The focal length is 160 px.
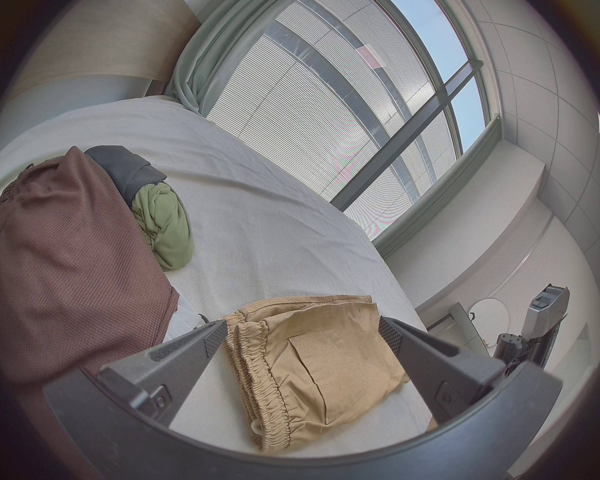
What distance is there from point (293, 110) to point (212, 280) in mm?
1186

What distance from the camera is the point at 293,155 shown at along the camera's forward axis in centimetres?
115.5

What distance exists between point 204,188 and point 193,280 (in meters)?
0.232

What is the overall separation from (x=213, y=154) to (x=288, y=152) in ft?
2.551

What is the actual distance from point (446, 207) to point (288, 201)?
2191 mm

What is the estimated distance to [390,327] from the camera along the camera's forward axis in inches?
3.08

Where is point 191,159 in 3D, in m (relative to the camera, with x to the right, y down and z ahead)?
(-0.289, -0.216, 0.359)

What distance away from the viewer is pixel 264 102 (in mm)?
843

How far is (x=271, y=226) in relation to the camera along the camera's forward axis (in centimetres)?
41.6

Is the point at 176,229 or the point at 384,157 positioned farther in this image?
the point at 384,157

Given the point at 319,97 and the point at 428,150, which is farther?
the point at 428,150

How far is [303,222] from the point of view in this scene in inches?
23.20

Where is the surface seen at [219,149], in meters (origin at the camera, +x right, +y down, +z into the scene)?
(-0.308, -0.351, 0.542)

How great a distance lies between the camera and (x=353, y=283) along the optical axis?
20.57 inches

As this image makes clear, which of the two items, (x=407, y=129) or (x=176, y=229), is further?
(x=407, y=129)

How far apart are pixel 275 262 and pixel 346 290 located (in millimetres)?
244

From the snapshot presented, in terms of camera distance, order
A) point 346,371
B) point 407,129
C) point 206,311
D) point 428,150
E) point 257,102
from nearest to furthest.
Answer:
1. point 206,311
2. point 346,371
3. point 257,102
4. point 407,129
5. point 428,150

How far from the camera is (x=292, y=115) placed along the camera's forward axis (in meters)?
0.946

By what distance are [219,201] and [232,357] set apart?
306 mm

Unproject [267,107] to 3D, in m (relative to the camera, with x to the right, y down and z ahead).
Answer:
(-0.211, -0.874, 0.868)

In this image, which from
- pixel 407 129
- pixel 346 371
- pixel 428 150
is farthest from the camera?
pixel 428 150

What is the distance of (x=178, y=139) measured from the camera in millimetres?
380

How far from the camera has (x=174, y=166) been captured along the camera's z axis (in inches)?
11.41
